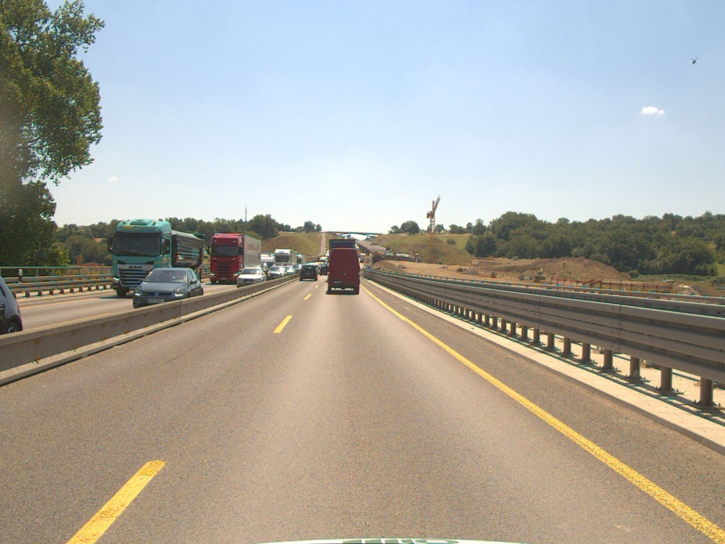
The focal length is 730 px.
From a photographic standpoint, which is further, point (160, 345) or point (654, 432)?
point (160, 345)

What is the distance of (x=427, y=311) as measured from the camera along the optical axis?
88.5ft

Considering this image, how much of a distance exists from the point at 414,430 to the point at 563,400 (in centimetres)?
261

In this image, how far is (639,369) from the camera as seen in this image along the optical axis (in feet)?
33.4

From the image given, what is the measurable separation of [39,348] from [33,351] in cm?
16

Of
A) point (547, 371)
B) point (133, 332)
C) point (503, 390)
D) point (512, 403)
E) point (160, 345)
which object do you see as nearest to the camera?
point (512, 403)

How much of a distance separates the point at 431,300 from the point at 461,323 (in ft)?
39.1

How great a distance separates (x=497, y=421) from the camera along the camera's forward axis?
7536 millimetres

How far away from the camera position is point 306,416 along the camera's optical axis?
7.62 m

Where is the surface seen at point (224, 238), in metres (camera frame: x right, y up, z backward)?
(-11.44, 2.64, -60.45)

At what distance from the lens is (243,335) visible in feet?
54.5

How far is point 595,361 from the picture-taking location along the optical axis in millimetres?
12086

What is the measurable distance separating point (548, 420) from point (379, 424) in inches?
69.9

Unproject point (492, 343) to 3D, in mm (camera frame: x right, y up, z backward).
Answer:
(2780, -1462, -15632)

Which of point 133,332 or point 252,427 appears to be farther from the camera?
point 133,332

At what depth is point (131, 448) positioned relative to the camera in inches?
245

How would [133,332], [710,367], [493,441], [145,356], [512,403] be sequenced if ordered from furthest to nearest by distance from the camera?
1. [133,332]
2. [145,356]
3. [512,403]
4. [710,367]
5. [493,441]

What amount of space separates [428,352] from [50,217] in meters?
55.8

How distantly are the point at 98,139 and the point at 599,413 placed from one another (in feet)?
189

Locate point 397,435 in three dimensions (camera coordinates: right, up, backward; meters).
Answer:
(0.32, -1.43, -6.69)

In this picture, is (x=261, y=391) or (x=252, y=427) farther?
(x=261, y=391)

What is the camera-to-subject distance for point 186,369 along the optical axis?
11061mm

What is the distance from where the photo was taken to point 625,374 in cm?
1062
